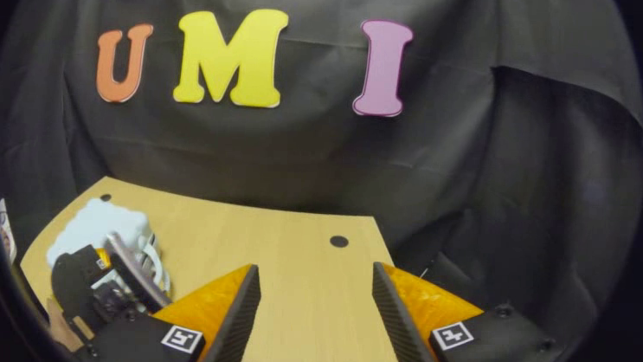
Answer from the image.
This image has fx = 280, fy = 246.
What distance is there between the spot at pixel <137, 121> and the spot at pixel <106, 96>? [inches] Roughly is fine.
~8 inches.

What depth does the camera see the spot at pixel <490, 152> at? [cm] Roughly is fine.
~87 centimeters.

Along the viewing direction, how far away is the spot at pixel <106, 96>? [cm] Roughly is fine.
~73 centimeters.

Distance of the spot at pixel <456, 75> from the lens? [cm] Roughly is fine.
~75 centimeters.

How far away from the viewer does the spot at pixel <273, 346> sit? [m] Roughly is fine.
~0.42 meters.

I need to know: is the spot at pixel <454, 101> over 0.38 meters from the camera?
Yes.

